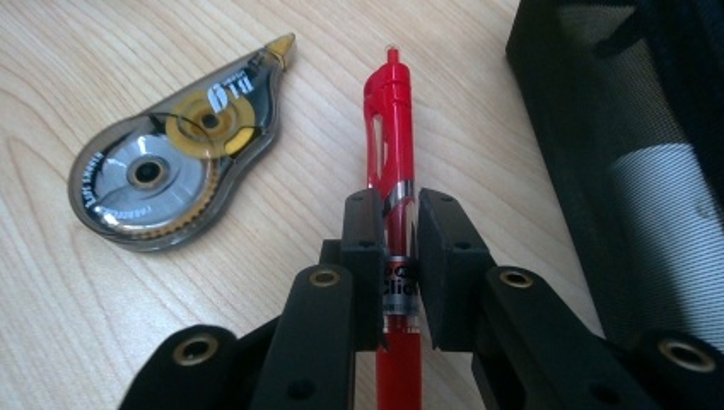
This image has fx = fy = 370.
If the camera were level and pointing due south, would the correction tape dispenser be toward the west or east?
east
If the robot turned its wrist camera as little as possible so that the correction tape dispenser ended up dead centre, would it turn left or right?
left
